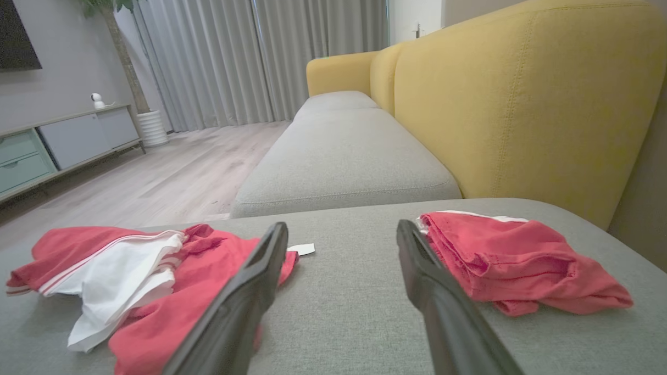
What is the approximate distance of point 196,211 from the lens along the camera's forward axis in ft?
4.561

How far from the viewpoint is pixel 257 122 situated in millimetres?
3766

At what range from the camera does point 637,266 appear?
27.8cm

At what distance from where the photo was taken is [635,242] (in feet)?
1.698

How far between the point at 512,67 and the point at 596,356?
46.1cm

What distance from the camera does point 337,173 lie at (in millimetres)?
661

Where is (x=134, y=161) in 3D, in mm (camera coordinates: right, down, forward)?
(-1885, -249, 2571)

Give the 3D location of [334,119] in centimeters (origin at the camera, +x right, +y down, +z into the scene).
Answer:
(0.4, -30.5, 124.2)

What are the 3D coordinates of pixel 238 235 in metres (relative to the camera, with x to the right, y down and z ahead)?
(-0.143, 0.072, 0.403)

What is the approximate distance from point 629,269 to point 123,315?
0.527 meters

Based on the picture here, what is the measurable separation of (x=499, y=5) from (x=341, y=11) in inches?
105.67

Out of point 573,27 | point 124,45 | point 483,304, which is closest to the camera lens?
point 483,304

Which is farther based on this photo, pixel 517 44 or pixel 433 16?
pixel 433 16

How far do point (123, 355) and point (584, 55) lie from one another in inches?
27.82

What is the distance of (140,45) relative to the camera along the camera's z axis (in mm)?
3381

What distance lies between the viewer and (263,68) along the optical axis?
11.525ft

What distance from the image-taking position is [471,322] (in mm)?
61

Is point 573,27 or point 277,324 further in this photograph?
point 573,27

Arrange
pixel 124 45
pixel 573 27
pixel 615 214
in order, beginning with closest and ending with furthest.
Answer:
pixel 573 27, pixel 615 214, pixel 124 45

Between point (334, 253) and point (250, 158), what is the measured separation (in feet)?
6.598

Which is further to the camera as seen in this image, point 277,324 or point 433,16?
point 433,16

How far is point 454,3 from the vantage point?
1404mm

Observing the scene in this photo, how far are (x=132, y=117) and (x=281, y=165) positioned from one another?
2717mm
